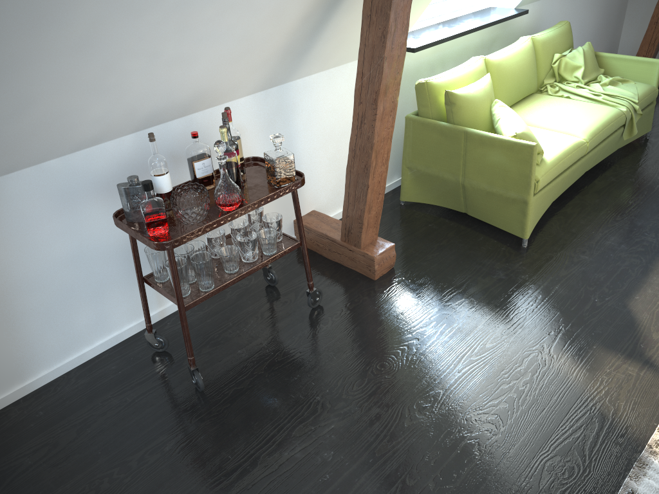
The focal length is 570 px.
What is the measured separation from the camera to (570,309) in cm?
277

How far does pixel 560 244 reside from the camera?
3.27 meters

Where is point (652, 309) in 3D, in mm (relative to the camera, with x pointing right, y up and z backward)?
(1552, -298, -2739)

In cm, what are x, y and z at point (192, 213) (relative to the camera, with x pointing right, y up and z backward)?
(-51, 12, -215)

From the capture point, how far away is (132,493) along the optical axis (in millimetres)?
2031

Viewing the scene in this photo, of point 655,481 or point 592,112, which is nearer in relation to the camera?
point 655,481

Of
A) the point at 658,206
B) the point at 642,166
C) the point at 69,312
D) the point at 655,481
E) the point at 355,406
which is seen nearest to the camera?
the point at 655,481

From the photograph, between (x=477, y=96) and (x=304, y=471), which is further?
(x=477, y=96)

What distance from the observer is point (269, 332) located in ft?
8.99

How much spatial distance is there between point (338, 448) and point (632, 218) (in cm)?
243

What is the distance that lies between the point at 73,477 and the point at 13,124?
1.28m

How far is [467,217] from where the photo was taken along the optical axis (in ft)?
11.8

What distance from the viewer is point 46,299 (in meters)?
2.40

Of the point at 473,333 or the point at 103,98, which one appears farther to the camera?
the point at 473,333

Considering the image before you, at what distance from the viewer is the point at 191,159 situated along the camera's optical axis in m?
2.37

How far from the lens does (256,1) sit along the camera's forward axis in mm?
2159

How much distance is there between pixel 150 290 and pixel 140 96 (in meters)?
0.98

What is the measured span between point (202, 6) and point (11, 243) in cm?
117

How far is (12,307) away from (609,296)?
2.73 metres

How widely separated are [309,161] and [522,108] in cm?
164

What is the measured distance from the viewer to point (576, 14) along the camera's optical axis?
204 inches

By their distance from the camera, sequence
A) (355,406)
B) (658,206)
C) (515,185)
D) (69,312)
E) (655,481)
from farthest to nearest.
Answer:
1. (658,206)
2. (515,185)
3. (69,312)
4. (355,406)
5. (655,481)

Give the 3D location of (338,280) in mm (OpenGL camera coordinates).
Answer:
(47, -182, -3074)
